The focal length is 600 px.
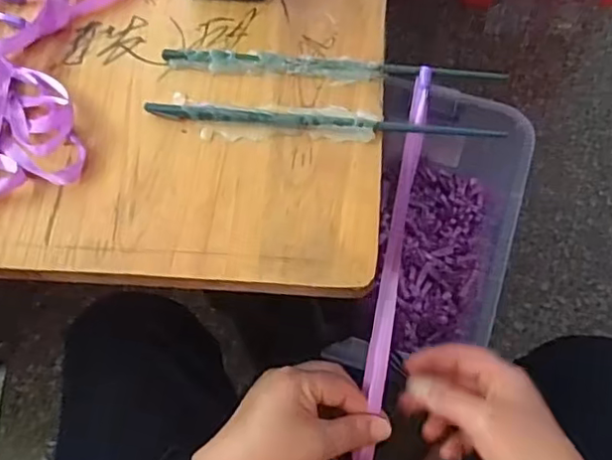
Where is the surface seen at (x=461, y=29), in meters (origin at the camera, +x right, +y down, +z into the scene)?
(0.380, -0.488, 1.453)

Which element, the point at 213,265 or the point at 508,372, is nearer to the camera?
the point at 213,265

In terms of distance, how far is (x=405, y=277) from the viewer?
941 millimetres

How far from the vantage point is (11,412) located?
106.6 cm

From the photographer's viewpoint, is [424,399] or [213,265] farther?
[424,399]

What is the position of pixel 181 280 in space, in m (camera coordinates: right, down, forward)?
(-0.075, 0.031, 0.359)

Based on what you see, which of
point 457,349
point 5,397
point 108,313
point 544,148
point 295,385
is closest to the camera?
point 295,385

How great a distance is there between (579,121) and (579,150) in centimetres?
7.7

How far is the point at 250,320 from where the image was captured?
764 mm

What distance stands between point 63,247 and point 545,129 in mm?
1150

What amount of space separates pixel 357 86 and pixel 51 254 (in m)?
0.23

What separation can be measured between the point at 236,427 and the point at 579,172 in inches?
41.77

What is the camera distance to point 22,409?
1.06 meters

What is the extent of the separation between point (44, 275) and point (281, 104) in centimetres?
18.6

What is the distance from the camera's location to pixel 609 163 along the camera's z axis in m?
1.23

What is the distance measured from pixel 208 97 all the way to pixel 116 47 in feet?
0.27

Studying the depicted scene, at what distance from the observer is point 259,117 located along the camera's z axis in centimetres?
39.9

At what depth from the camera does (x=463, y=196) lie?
1072mm

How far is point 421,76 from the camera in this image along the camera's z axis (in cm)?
40.8

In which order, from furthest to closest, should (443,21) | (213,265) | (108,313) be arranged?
(443,21) → (108,313) → (213,265)

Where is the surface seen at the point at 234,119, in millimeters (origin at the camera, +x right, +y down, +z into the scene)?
(-47, -73, 401)

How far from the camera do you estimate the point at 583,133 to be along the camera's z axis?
4.152 feet

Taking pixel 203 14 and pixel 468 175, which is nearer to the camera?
pixel 203 14
